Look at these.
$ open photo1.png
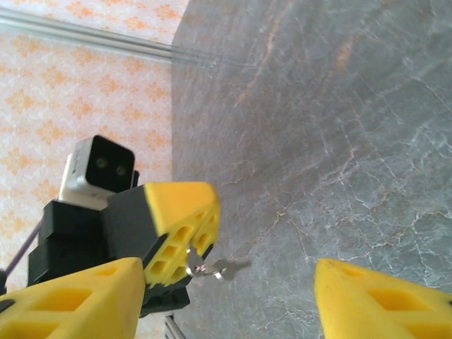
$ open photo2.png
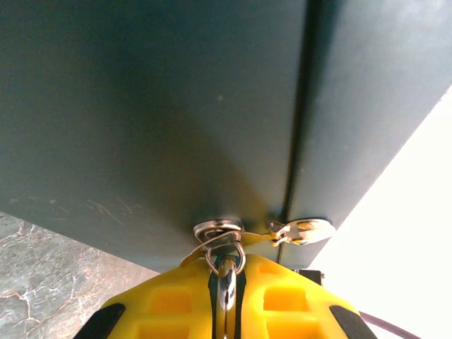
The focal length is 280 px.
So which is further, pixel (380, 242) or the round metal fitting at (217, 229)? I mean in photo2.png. Pixel (380, 242)
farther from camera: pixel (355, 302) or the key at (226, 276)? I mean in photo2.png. Pixel (355, 302)
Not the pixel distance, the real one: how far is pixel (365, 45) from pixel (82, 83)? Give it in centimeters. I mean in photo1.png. 71 centimeters
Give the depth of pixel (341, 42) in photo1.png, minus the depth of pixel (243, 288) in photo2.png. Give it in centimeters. 14 centimeters
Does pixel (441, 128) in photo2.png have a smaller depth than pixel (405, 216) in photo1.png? No
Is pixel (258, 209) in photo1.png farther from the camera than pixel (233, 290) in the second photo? Yes
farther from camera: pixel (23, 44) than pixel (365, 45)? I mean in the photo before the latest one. Yes
